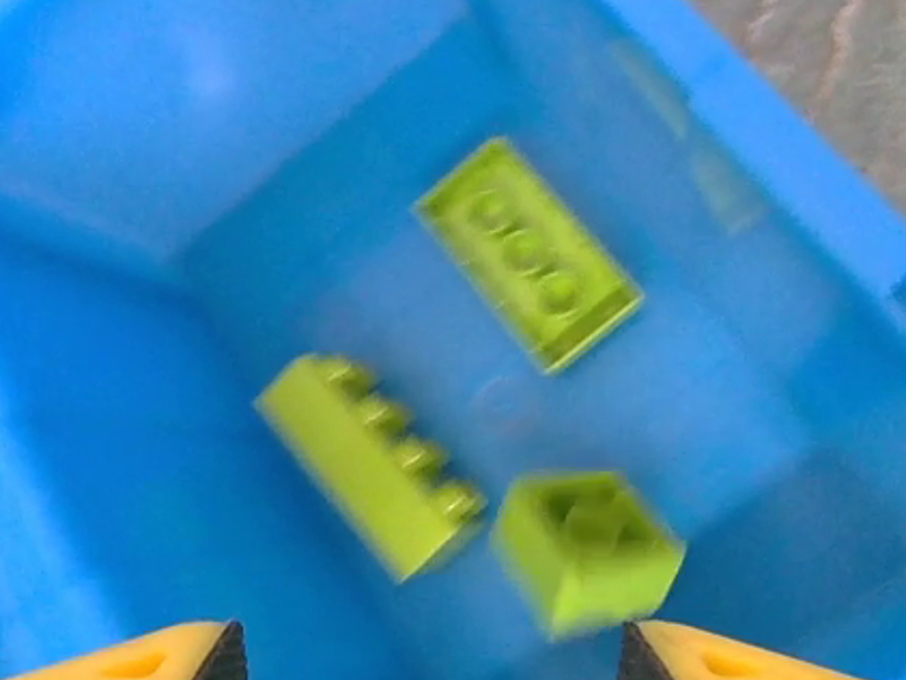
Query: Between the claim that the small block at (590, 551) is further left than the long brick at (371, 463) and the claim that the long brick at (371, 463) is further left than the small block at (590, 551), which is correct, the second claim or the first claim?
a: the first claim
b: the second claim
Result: b
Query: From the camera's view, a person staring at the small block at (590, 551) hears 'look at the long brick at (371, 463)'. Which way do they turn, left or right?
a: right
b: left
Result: b
